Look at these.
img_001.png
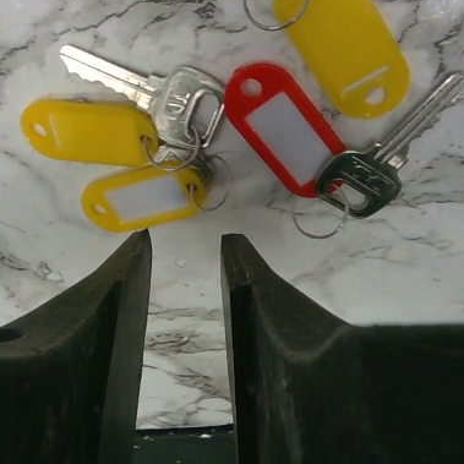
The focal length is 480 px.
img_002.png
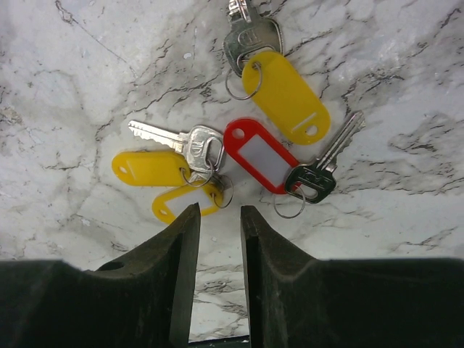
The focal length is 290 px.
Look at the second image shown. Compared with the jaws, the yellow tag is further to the left in the image.
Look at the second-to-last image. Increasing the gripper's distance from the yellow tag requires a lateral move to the right.
